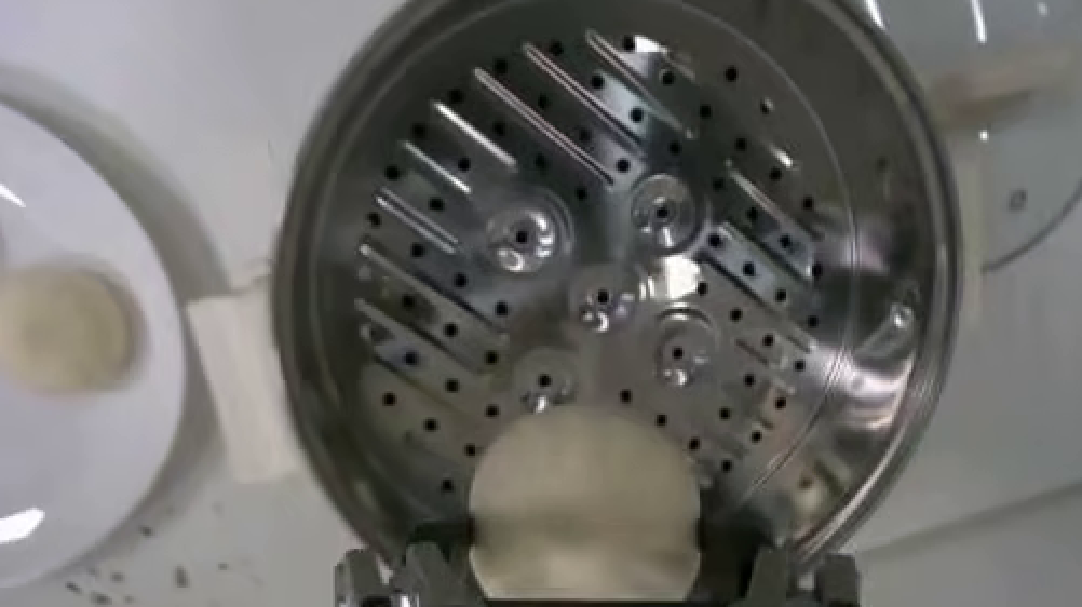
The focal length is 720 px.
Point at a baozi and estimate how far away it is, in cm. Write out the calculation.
Location: (582, 506)
Edge pixels: (469, 502), (698, 502)
Size in the image = 698 - 469 = 229 px
True size ≈ 7.5 cm
Distance from the camera = focal length * true size / size in the image = 720 * 7.5 / 229 = 23.6 cm
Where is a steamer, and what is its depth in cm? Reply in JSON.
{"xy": [610, 247], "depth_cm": 35.7}
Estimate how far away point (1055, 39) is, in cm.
54.4
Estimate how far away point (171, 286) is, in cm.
44.7
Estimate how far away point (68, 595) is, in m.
0.498
